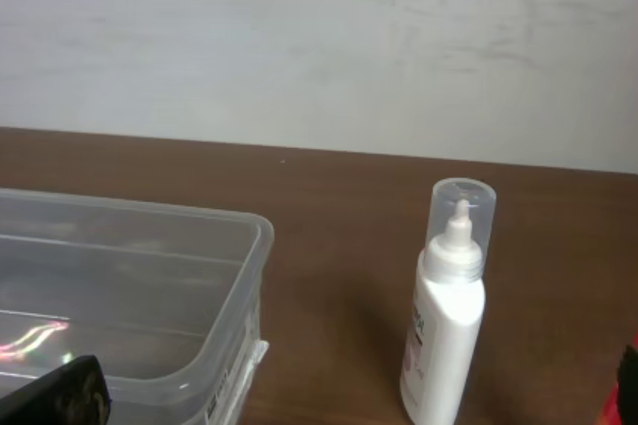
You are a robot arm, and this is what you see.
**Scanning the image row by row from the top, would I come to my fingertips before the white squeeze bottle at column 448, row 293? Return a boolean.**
False

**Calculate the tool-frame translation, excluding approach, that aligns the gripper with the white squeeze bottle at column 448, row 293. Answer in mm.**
50 mm to the right; 66 mm down

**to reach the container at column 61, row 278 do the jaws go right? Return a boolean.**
False

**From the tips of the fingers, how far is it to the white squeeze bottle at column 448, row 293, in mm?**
150 mm

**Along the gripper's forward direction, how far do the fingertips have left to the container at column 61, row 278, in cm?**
20.1 cm

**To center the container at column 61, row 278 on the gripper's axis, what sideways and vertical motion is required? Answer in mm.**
189 mm to the left; 109 mm down

